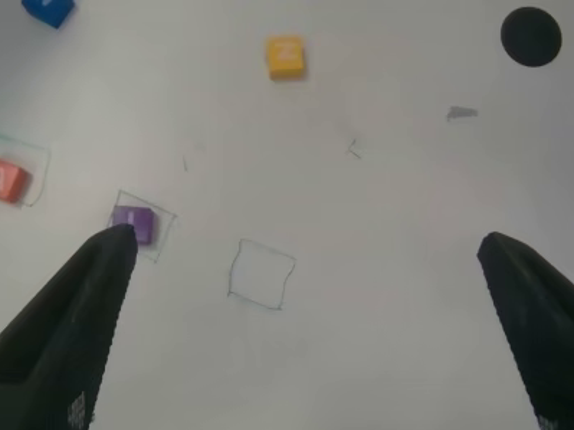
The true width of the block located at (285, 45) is 0.03 m.
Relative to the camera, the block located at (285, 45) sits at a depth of 0.40 m.
